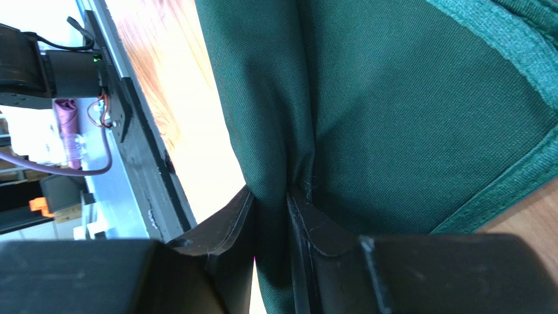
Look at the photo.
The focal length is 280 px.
Measured in 3D, the distance from the surface at (462, 71) to the surface at (184, 213) is twenty-nine centimetres.
Measured point to point, the surface at (161, 163) and the surface at (103, 121) are fifteen centimetres apart.
The range from the camera to the surface at (437, 22) is nine centimetres.
